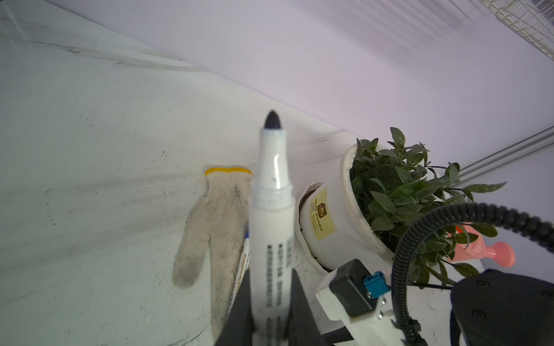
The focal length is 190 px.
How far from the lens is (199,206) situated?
280 mm

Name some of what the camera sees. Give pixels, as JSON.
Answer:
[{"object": "seemingly black-tipped pen", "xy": [271, 224]}]

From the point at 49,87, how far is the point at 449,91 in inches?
28.99

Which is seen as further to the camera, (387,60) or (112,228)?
(387,60)

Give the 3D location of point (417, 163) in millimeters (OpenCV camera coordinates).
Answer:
(158, -7, 210)

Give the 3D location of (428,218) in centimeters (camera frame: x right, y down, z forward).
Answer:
(9.4, 2.7, 11.7)

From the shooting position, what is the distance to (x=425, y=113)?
485 mm

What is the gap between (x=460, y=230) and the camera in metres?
0.210

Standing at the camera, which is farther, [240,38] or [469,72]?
[469,72]

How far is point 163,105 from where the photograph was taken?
1.114 feet

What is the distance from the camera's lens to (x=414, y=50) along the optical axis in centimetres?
37.5

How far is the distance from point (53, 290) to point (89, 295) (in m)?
0.030

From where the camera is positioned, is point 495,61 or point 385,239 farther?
point 495,61

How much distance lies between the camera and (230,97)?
417 mm

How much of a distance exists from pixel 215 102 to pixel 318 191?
26.1 centimetres

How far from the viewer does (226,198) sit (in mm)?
298

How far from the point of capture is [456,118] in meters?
0.493

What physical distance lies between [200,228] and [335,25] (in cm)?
39.1
